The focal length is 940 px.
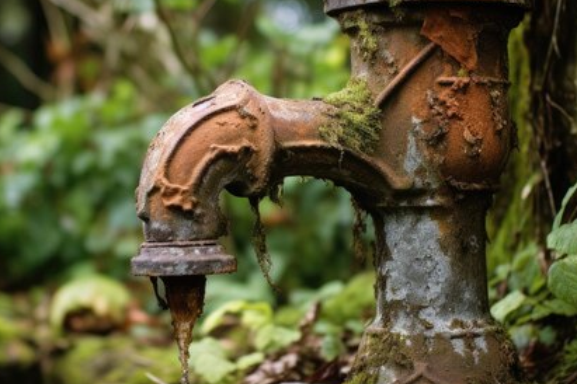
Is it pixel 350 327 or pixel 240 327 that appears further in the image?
pixel 240 327

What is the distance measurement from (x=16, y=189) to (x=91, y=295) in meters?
1.11

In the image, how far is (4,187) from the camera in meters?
4.98

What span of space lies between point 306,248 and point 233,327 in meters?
1.18

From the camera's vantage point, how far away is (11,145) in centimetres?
543

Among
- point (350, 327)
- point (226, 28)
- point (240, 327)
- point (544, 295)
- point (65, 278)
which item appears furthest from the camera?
point (226, 28)

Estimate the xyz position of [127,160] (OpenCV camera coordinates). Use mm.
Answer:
(-868, -170, 5005)

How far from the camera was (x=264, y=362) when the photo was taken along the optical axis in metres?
2.76

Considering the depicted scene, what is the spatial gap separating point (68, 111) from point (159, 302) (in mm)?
3350

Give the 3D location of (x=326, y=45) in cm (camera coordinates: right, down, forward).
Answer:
(21, -83, 527)

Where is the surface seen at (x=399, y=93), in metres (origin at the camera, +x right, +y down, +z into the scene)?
(0.23, -0.21, 1.98)

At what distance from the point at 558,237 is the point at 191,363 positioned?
1.12 m

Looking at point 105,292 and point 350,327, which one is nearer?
point 350,327

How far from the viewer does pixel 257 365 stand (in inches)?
110

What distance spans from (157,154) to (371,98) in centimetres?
48

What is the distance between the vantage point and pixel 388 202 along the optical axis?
2013 millimetres

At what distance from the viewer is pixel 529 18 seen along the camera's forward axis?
262cm

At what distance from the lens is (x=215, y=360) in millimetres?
2567

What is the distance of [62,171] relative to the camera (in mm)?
5081

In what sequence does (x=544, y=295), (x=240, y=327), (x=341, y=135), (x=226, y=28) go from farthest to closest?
1. (x=226, y=28)
2. (x=240, y=327)
3. (x=544, y=295)
4. (x=341, y=135)

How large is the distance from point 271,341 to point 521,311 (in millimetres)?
705

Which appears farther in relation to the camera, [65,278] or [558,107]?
[65,278]

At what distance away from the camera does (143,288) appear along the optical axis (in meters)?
4.90
